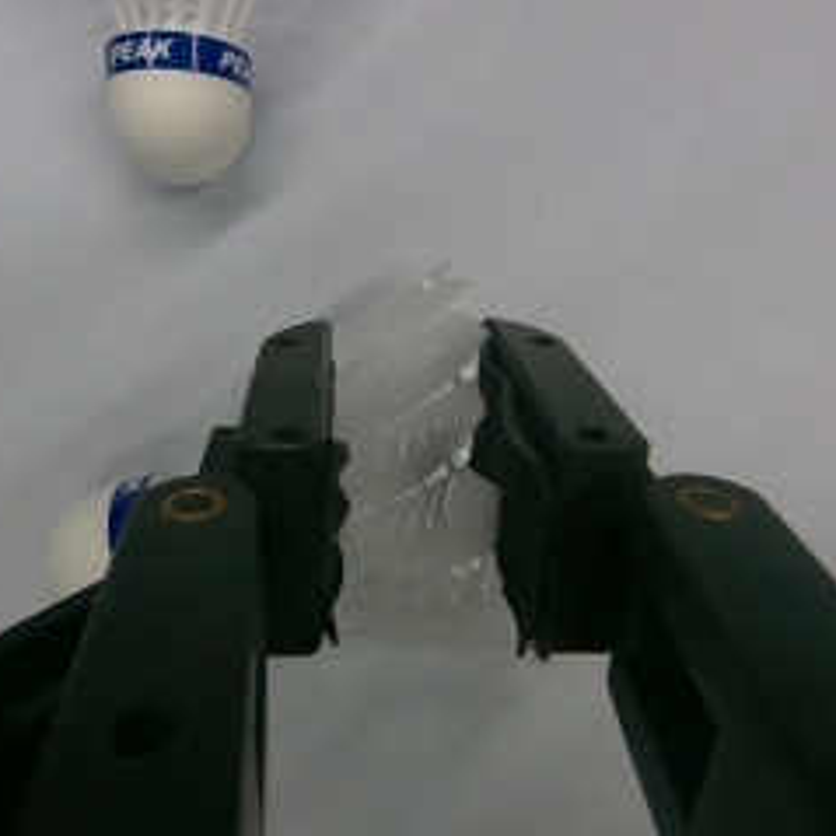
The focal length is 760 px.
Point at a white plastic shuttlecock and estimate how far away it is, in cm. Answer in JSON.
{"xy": [176, 50], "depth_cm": 12.7}
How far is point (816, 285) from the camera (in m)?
0.150
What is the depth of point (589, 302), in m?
0.149
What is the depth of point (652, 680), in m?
0.075
